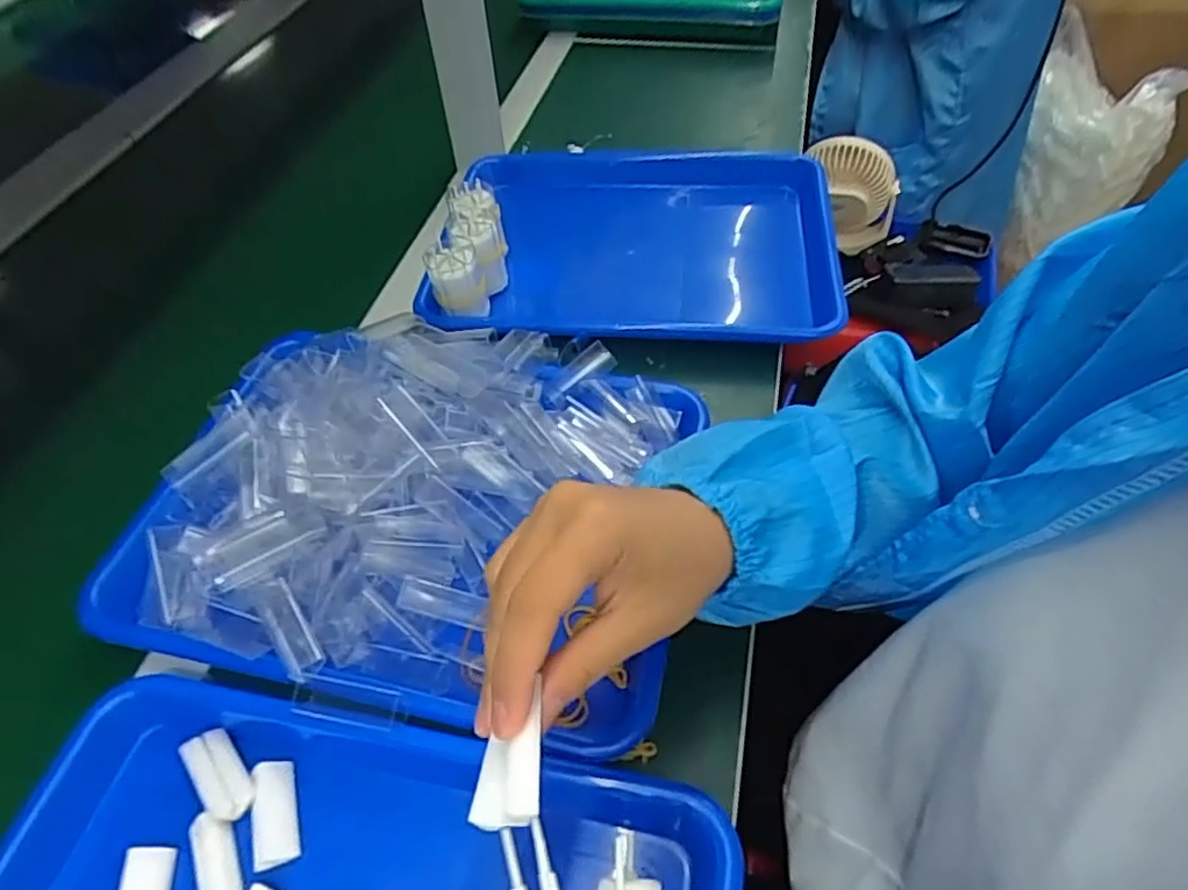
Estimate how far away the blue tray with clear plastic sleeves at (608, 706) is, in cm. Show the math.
Opposite edges: (95, 565), (669, 655)
Actual size ≈ 35.8 cm
Apparent size = sqrt((669 - 95)^2 + (655 - 565)^2) = 581 px
Focal length ≈ 710 px
Depth = focal length * actual size / apparent size = 710 * 35.8 / 581 = 43.7 cm
